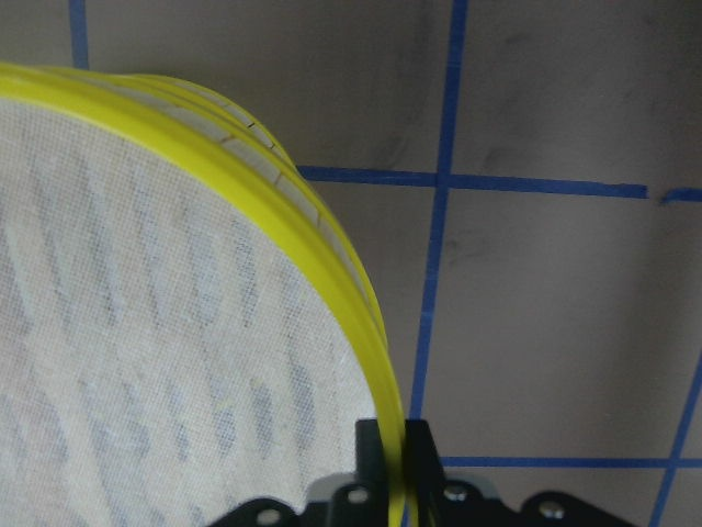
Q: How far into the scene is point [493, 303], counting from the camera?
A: 39.2 cm
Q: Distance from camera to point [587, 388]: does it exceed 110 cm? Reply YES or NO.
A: NO
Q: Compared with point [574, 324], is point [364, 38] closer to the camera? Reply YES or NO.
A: YES
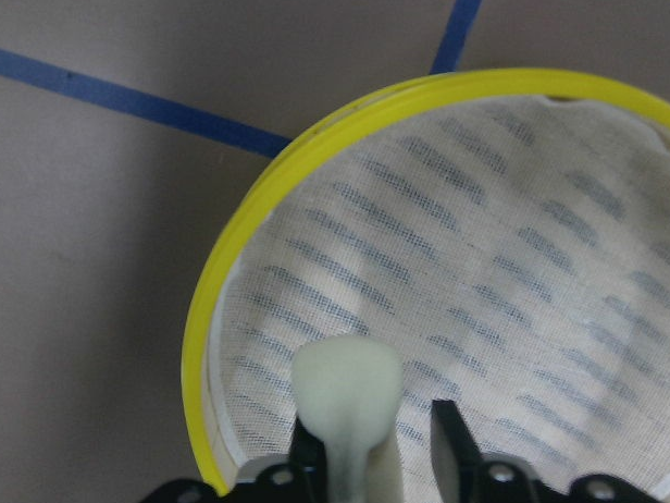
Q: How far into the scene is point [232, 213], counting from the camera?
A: 21.7 cm
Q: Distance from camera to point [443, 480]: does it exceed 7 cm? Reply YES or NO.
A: YES
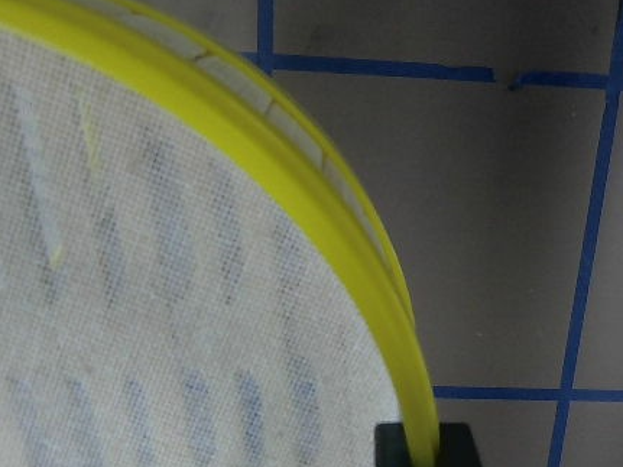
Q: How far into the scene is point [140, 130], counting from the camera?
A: 17.4 cm
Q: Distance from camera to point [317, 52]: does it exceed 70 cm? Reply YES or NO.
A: NO
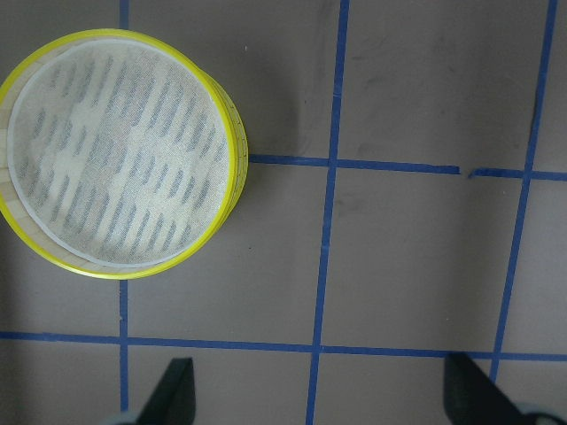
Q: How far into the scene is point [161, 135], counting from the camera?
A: 38.7 cm
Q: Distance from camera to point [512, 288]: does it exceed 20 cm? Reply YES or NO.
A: YES
